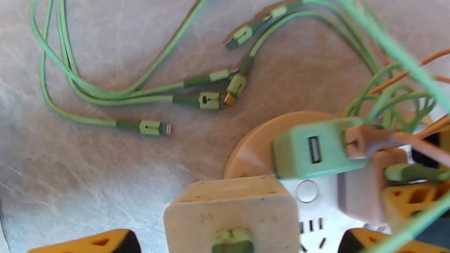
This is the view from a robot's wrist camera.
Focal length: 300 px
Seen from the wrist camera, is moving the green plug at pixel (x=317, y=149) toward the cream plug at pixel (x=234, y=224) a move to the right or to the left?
left
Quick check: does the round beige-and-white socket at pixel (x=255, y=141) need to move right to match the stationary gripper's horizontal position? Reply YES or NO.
NO
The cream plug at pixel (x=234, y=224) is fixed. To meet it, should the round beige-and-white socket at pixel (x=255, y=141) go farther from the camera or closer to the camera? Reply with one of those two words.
closer
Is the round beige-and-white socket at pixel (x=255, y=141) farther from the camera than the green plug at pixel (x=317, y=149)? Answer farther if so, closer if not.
farther
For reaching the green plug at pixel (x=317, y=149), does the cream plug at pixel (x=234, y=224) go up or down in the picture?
up
